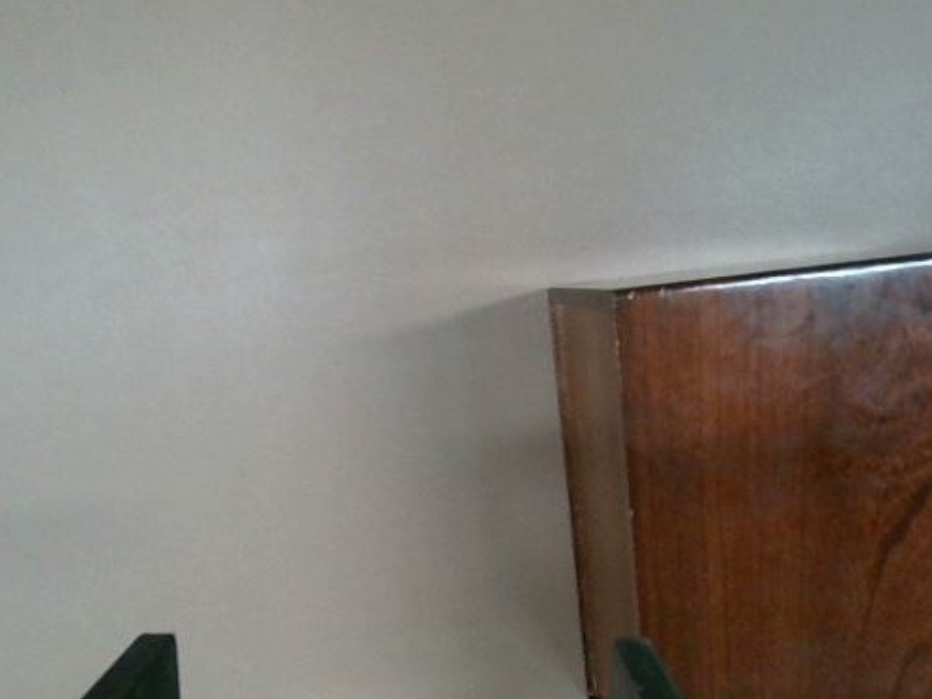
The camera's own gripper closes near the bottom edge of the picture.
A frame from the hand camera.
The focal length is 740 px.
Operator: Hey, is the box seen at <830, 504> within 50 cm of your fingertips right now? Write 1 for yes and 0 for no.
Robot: 1
